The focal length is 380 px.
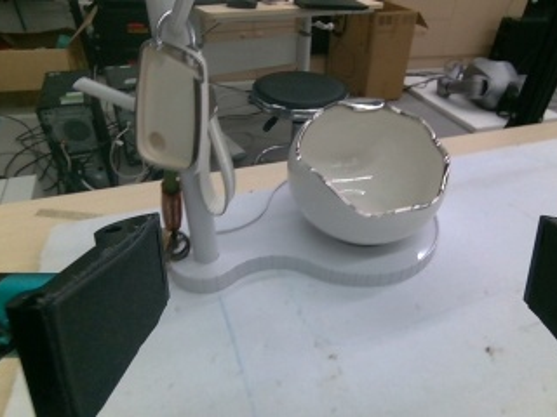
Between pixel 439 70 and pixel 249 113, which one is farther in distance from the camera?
pixel 439 70

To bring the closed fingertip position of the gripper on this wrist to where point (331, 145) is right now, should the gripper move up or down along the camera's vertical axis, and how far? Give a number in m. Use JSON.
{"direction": "up", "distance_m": 0.066}

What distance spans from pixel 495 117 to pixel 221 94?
1.670 meters

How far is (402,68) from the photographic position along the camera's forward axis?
89.82 inches

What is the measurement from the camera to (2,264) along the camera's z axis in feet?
1.160

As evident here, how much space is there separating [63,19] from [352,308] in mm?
2947

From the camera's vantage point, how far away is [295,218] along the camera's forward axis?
1.176ft

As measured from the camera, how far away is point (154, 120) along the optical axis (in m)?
0.222

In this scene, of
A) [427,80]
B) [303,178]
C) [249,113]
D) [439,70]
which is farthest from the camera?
[439,70]

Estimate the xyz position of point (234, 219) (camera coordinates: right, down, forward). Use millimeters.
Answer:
(-41, 11, 361)

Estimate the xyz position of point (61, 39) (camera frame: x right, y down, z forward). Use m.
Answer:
(-1.196, -0.943, 2.184)

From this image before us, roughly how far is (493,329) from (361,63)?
7.440 feet

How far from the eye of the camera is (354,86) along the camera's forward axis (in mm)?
2423

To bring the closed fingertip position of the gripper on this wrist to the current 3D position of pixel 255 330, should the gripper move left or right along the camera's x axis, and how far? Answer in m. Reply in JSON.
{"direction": "left", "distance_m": 0.035}

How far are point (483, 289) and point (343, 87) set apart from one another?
42.36 inches

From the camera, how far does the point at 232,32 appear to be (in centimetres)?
182.9

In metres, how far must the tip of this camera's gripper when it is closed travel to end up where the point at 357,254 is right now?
0.217

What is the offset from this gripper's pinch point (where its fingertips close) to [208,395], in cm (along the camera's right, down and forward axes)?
(-6.2, 10.9, 12.6)

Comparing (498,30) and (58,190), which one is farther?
(498,30)

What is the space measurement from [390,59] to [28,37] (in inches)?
81.37

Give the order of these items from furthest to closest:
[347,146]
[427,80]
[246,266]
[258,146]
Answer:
[427,80]
[258,146]
[347,146]
[246,266]

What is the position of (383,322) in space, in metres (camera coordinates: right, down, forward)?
(0.080, 0.086, 0.281)

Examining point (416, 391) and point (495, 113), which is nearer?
point (416, 391)

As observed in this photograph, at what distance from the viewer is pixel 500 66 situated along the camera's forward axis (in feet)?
6.946

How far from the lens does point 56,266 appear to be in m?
0.326

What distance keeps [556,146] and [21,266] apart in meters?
0.675

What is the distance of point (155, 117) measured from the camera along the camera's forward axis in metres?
0.221
